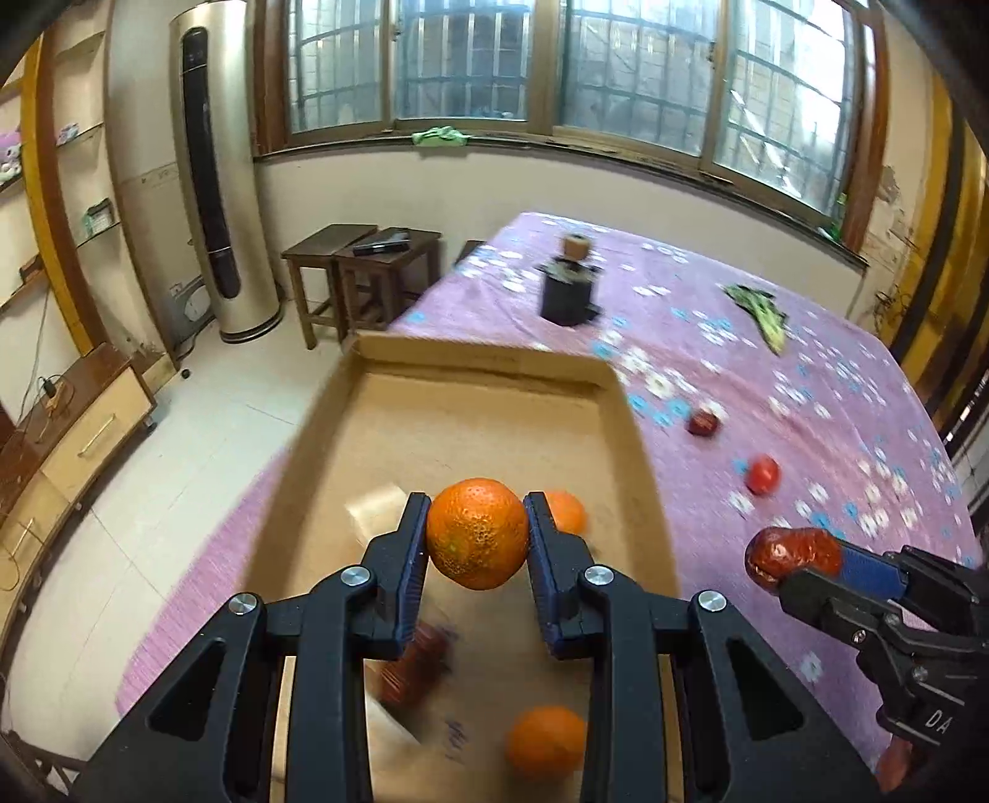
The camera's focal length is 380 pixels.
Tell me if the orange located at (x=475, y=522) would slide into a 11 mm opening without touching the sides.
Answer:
No.
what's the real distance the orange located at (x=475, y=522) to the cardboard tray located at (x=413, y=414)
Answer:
Roughly 180 mm.
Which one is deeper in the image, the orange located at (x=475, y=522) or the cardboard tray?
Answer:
The cardboard tray.
